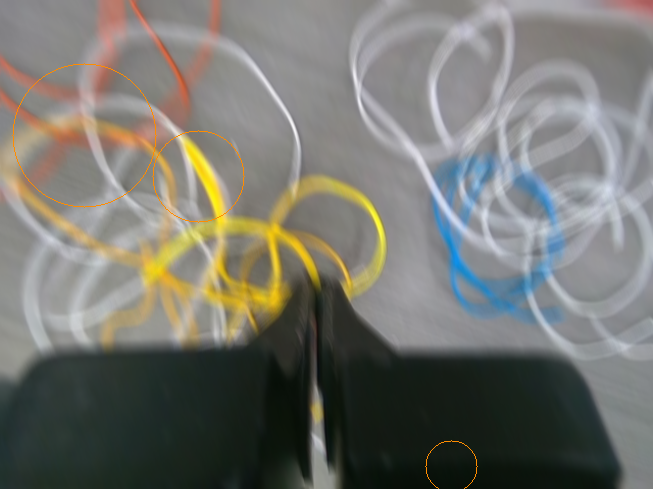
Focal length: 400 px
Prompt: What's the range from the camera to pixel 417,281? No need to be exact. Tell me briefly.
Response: Around 23 centimetres.

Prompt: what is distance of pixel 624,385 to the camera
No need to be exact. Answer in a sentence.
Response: That's 25 centimetres.

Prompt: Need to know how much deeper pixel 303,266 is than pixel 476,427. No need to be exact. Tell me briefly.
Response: Around 20 centimetres deeper.

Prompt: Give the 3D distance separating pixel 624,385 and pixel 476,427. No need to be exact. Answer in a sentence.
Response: My estimate is 29 centimetres.

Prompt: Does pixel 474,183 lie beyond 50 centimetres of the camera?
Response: no

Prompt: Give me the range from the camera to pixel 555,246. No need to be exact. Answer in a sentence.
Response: The camera is 23 centimetres from pixel 555,246.

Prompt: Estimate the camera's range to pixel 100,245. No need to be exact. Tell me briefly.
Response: 22 centimetres or so.

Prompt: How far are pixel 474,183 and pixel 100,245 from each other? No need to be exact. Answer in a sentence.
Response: It's about 21 centimetres.

